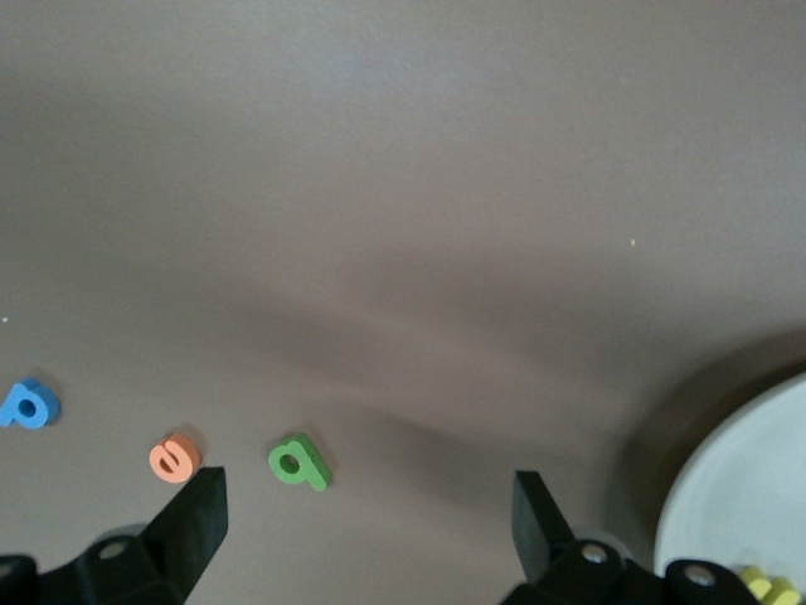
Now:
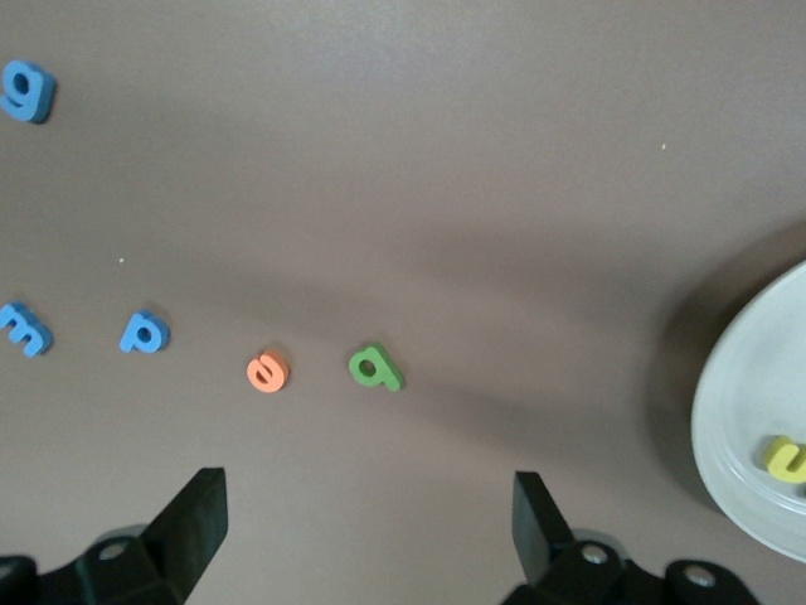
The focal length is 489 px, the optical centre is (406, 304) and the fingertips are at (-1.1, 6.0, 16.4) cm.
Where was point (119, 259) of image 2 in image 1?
[2, 318]
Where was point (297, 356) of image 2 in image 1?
[211, 443]
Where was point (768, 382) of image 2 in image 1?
[739, 505]
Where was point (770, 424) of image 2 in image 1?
[739, 550]
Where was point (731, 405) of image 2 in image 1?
[697, 525]
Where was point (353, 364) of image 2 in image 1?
[273, 459]
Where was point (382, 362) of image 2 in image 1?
[306, 458]
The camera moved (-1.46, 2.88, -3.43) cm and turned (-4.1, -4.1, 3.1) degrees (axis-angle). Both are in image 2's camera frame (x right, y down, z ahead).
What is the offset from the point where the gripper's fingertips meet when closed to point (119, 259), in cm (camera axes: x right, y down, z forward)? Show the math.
In image 1: (2, 318)
Lens distortion: small
With the camera's turn undone = (2, 318) rotated by (4.1, 4.1, -3.1) degrees = (58, 303)
Shift in x = 58 - 119 = -61 px
Pixels from centre = 58 - 406 = -348 px
Depth = (focal length * move right - pixels from centre * move ahead) / shift = (489 * (-1.46) - (-348) * (-3.43)) / (-61) = (-713.94 - 1193.64) / (-61) = -1907.58 / (-61) = 31.3 cm
Right of the camera ≈ -18.6 cm
Down from the camera ≈ -2.9 cm
Offset = (right, down, depth) - fingertips = (-18.6, -2.9, 31.3) - (-1.1, 6.0, 16.4) = (-17.5, -8.9, 14.9) cm
Between the fingers? no
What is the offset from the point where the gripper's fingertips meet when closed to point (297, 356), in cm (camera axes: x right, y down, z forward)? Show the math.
In image 1: (211, 443)
Lens distortion: small
With the camera's turn undone = (211, 443) rotated by (4.1, 4.1, -3.1) degrees = (260, 412)
Shift in y = 412 - 356 = 56 px
Pixels from centre = 412 - 304 = 108 px
Depth = (focal length * move down - pixels from centre * move ahead) / shift = (489 * 2.88 - 108 * (-3.43)) / 56 = (1408.32 - (-370.44)) / 56 = 1778.76 / 56 = 31.8 cm
Right of the camera = (x - centre x) * depth / focal length = (297 - 406) * 31.8 / 489 = -7.1 cm
Down from the camera = (y - centre y) * depth / focal length = (356 - 304) * 31.8 / 489 = 3.4 cm
Offset = (right, down, depth) - fingertips = (-7.1, 3.4, 31.8) - (-1.1, 6.0, 16.4) = (-6.0, -2.6, 15.4) cm
Between the fingers? no
